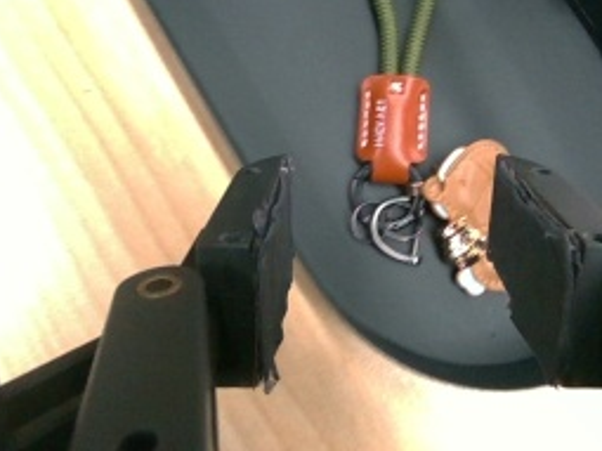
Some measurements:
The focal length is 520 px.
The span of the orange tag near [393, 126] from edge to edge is 2.4 cm.
